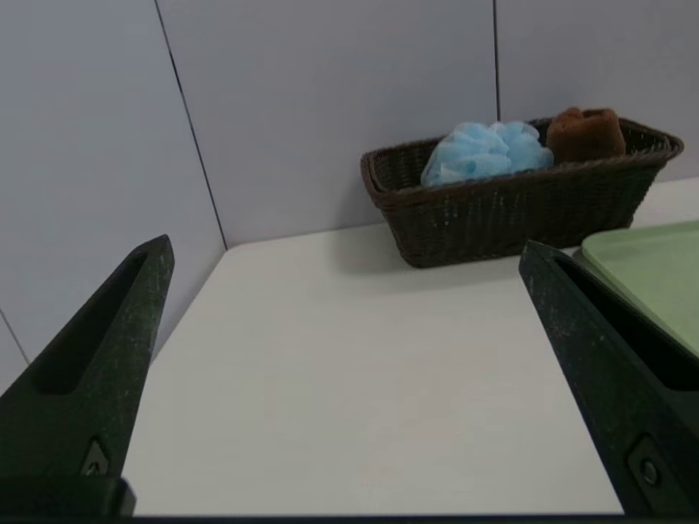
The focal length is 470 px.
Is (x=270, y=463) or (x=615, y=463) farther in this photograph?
(x=270, y=463)

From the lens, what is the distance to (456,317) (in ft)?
1.41

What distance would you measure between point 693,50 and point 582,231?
10.91 inches

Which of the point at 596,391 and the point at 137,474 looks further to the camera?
the point at 137,474

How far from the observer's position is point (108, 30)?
450 millimetres

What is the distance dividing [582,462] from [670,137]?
13.73 inches

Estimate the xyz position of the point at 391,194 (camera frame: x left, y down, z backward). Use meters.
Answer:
(-0.039, -0.065, -0.459)

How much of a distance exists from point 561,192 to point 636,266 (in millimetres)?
96

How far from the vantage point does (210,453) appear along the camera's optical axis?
323 mm

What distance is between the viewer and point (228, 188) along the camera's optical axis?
66.5cm

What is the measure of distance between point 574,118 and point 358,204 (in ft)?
0.93

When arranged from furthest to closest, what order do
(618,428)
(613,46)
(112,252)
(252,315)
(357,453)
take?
(613,46) > (252,315) > (112,252) > (357,453) > (618,428)

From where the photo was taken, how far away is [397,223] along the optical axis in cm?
48.6

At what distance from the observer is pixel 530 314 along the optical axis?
0.41 metres

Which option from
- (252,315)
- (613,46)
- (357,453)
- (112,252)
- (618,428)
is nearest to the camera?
(618,428)

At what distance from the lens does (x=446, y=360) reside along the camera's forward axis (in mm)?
377

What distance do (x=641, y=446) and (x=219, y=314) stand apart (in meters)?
0.48

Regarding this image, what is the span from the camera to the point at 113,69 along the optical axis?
1.481ft

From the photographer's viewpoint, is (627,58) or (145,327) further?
(627,58)

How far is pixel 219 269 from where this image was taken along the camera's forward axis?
2.080 feet

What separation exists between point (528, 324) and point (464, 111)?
0.32 m

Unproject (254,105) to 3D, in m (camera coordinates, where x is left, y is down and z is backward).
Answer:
(0.127, -0.208, -0.614)

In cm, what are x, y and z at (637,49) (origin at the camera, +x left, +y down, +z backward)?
(-33.8, -25.1, -58.1)
